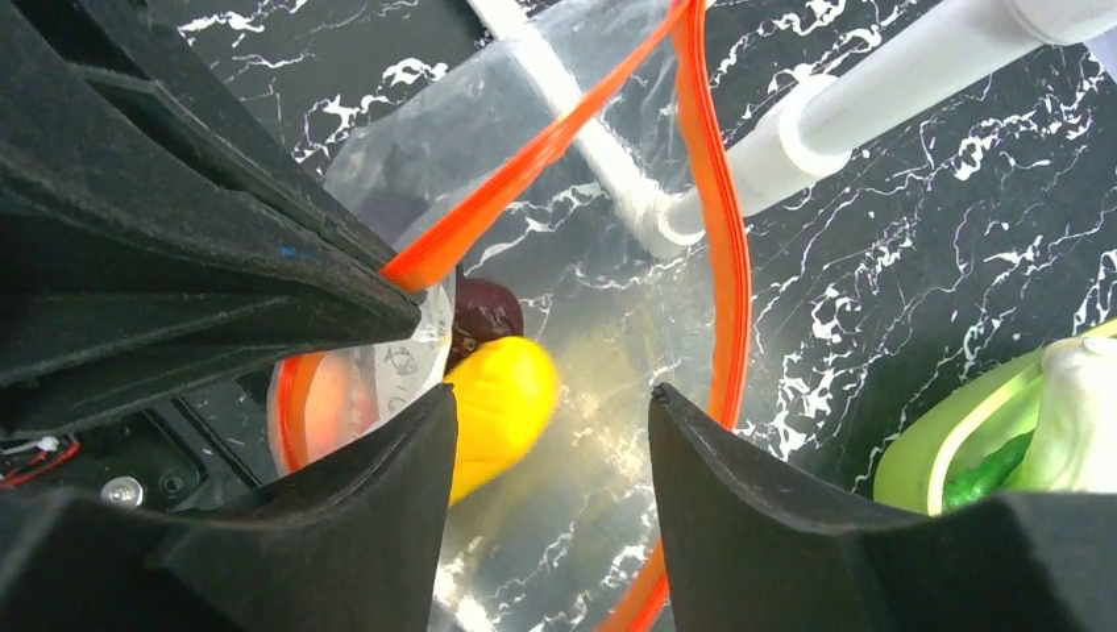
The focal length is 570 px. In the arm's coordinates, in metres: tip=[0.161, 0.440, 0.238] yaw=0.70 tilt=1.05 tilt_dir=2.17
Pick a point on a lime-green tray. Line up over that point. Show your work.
Lime-green tray: at (925, 453)
Where the gripper would land: (492, 409)
Offset right in the picture ≈ 0.259 m
Offset up in the picture ≈ -0.029 m
Picture right, in the arm's axes = (cos(yaw), sin(yaw)) = (cos(0.70), sin(0.70)) = (0.765, 0.644)
Picture up, in the arm's axes = (-sin(yaw), cos(yaw)) = (-0.644, 0.765)
Move = offset right · picture right + offset up · picture up = 0.259 · (0.765, 0.644) + (-0.029) · (-0.644, 0.765) = (0.217, 0.145) m
New position = tip + move = (0.161, 0.440) + (0.217, 0.145) = (0.378, 0.585) m
Length of the move = √(0.217² + 0.145²) = 0.261 m
Lined up before moving (within 0.02 m)? 0.261 ≥ 0.02, so no
